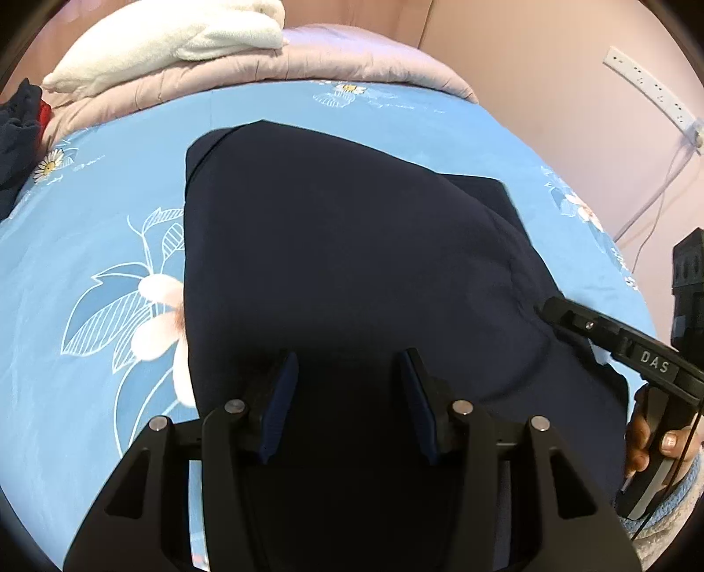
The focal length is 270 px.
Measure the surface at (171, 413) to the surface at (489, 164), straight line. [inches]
18.7
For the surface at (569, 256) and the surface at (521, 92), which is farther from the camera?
surface at (521, 92)
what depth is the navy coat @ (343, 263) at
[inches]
6.1
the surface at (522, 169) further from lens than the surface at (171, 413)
yes
